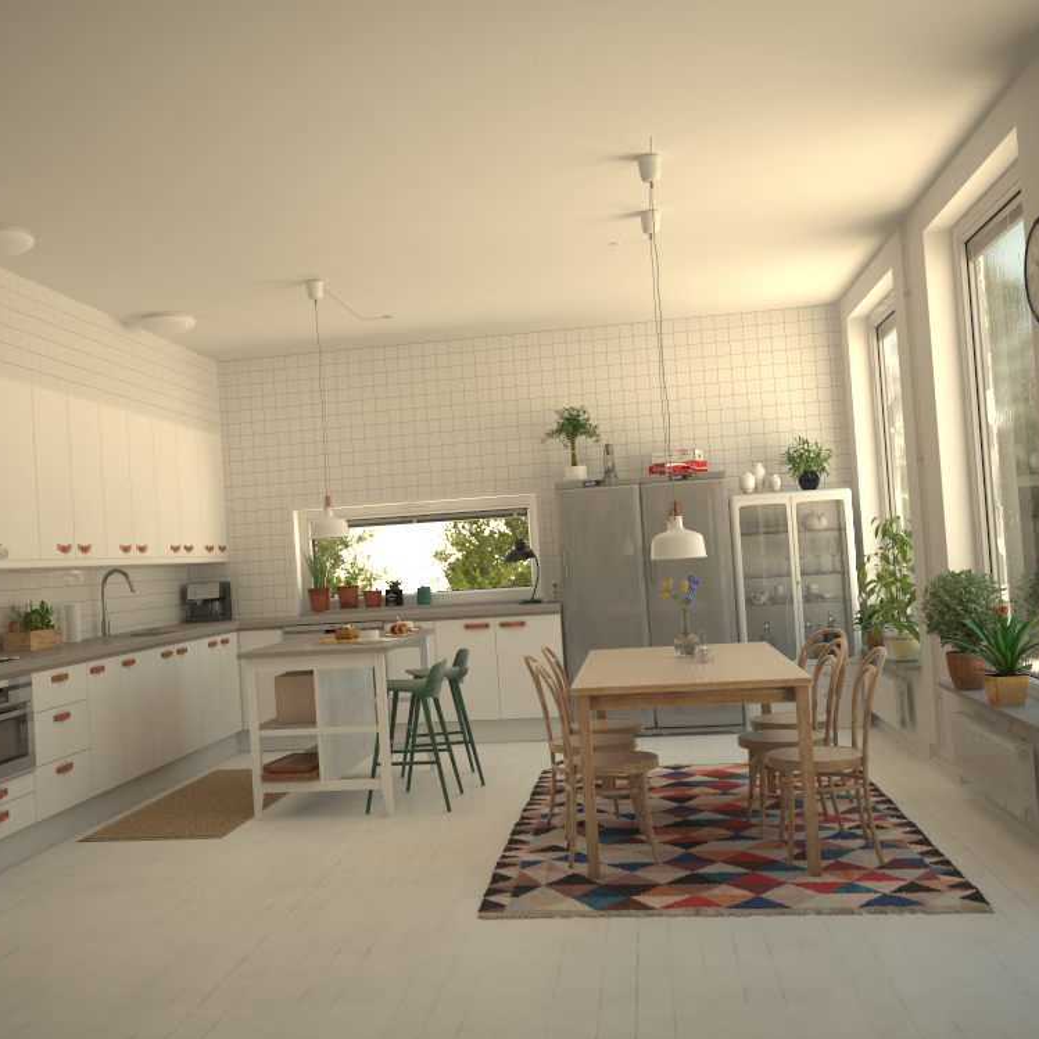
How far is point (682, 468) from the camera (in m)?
8.479
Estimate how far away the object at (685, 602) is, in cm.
573.0
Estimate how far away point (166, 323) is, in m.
7.629
